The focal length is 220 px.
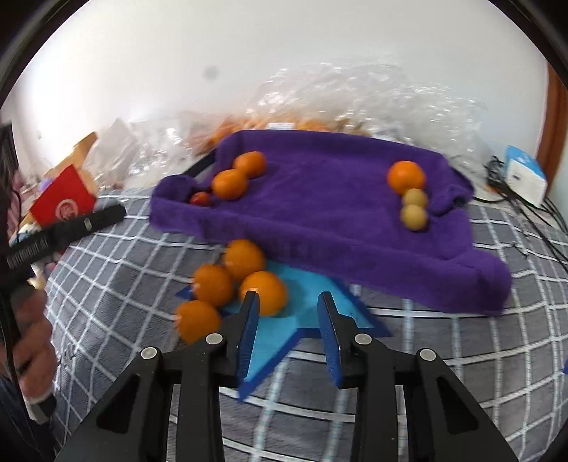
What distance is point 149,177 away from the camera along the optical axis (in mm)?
321

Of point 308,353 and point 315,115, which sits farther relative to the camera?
point 315,115

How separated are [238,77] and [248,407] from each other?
1.792ft

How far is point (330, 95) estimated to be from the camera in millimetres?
327

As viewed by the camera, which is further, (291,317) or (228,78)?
(228,78)

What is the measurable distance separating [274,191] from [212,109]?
1.220ft

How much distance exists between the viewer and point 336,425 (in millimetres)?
94

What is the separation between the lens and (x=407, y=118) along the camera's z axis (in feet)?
0.927

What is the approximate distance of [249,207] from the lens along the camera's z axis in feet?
0.772

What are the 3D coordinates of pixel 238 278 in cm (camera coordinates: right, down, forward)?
(-3.7, 2.7, 16.0)

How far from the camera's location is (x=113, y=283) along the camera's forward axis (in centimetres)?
18.6

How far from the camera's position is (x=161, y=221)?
0.740 feet

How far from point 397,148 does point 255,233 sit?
8.91 inches

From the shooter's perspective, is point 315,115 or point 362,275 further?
point 315,115

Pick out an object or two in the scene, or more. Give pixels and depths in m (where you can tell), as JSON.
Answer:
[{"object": "purple towel", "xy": [320, 213], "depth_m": 0.215}, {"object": "red box", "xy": [62, 203]}, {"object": "star mat", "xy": [284, 327], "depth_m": 0.147}]

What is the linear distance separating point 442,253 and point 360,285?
0.082 meters

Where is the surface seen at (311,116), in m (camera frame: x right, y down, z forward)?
(0.042, -0.223, 0.343)

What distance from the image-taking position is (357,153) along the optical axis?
278 millimetres
